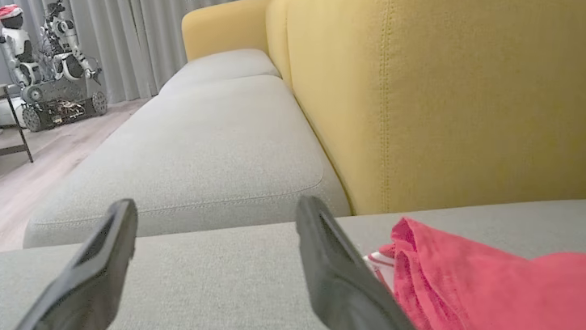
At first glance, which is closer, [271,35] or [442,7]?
[442,7]

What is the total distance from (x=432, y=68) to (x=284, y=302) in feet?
1.13

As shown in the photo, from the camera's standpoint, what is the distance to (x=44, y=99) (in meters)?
2.96

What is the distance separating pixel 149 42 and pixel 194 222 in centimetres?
341.2

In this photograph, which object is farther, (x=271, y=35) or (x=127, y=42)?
(x=127, y=42)

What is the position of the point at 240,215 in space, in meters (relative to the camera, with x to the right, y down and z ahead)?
(-0.080, 0.078, 0.607)

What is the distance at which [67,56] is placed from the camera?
3076mm

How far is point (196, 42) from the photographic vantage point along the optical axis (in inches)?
111.66

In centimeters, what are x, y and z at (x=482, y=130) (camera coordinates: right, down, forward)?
(23.0, -4.2, 54.7)

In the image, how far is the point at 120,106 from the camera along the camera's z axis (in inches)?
135.26

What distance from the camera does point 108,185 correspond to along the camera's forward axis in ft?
2.15

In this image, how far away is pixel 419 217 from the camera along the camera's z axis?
18.07 inches

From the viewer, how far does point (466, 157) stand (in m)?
0.56

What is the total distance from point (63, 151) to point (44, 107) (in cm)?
100.2

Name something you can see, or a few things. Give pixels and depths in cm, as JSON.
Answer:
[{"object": "cloth", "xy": [550, 323], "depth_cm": 23.7}]

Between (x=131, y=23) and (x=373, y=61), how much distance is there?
352.9 cm

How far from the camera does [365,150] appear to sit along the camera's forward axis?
0.60 meters

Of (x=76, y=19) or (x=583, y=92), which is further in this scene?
(x=76, y=19)
